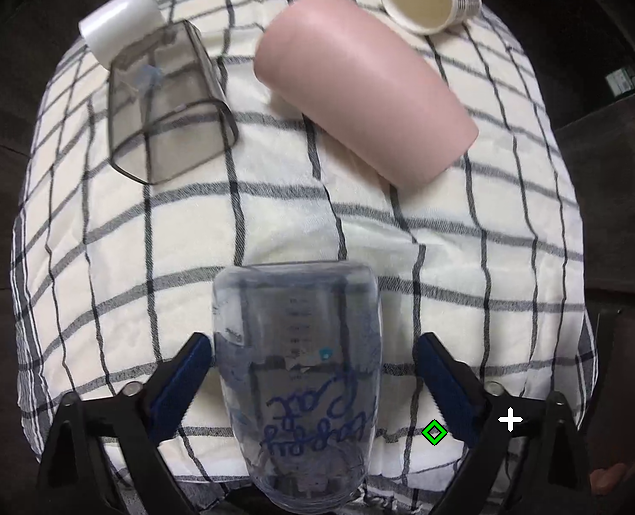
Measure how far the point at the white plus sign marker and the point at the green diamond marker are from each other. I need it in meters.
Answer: 0.134
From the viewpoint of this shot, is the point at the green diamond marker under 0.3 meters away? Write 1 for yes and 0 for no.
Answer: 1
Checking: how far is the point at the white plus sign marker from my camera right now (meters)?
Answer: 0.048
